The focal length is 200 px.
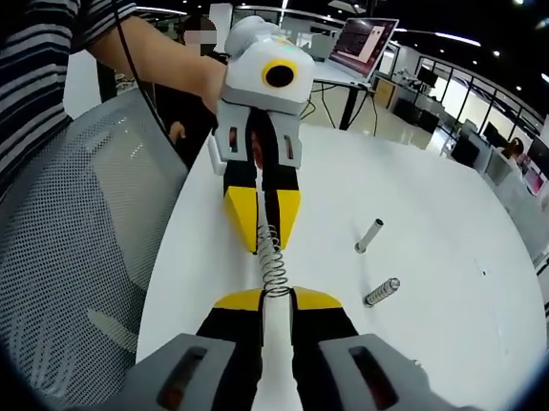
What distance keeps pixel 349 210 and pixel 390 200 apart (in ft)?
0.362

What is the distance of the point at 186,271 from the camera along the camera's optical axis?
0.206 metres

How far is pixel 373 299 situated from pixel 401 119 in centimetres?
506.8

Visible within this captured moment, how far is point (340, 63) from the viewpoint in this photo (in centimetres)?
57.7

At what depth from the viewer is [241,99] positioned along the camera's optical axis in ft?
0.507

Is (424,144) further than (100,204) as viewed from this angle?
Yes

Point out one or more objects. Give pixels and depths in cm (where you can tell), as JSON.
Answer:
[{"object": "mesh chair", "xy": [82, 234]}, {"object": "spring", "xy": [270, 255], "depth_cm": 13.9}]

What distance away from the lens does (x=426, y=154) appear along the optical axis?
0.569 metres

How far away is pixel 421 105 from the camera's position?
340.9 cm

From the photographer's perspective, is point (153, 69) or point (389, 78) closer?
point (153, 69)

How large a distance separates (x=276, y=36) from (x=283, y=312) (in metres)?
0.261

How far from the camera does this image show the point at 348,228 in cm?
28.3

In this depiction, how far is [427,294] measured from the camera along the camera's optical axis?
0.209 m

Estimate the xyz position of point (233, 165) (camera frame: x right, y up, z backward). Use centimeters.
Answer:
(-3.1, 3.0, -14.7)

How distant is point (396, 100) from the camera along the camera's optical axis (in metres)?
3.681

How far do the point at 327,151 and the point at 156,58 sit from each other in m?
0.384

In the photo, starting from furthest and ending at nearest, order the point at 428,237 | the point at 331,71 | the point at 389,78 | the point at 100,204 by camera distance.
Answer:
the point at 389,78 > the point at 331,71 > the point at 428,237 > the point at 100,204

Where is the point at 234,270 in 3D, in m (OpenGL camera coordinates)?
(-0.045, -0.073, -0.217)
